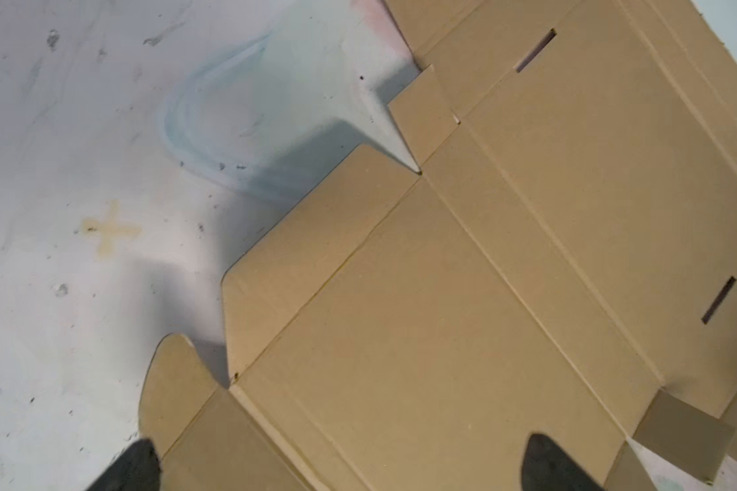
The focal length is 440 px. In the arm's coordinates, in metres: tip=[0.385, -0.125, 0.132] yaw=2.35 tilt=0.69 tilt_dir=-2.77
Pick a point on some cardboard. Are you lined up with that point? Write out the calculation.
Cardboard: pixel (567, 284)
Spot straight below the gripper: (251, 359)
Gap right in the picture ≈ 0.188 m
Gap up in the picture ≈ 0.029 m
Picture right, in the arm's axes = (cos(yaw), sin(yaw)) = (cos(2.35), sin(2.35)) = (-0.703, 0.711)
Picture up, in the arm's axes = (-sin(yaw), cos(yaw)) = (-0.711, -0.703)
Move = gap right × picture right + gap up × picture up = 0.188 × (-0.703, 0.711) + 0.029 × (-0.711, -0.703) = (-0.153, 0.113) m
New position = tip + move = (0.385, -0.125) + (-0.153, 0.113) = (0.232, -0.012) m
Length of the move = √((-0.153)² + 0.113²) = 0.190 m
Lined up (within 0.02 m)? 0.190 ≥ 0.02, so no
